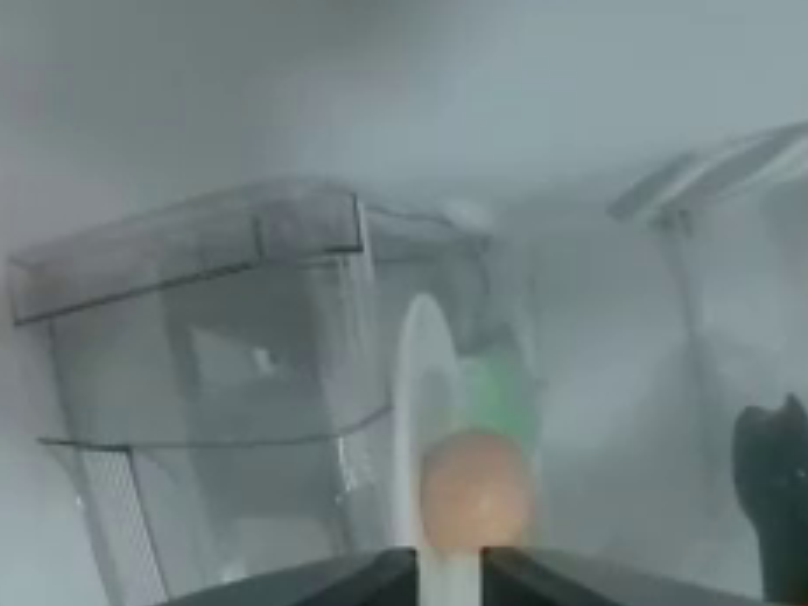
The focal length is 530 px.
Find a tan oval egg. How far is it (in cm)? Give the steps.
Position in the image: (477, 495)
Edges: (477, 432), (477, 548)
Span in pixels = 548 − 432 = 116 px
True span ≈ 3.9 cm
Distance from the camera = focal length × true span ÷ span in pixels = 530 × 3.9 ÷ 116 = 17.8 cm
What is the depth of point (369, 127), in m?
0.114
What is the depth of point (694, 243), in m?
0.415
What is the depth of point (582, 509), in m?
0.448
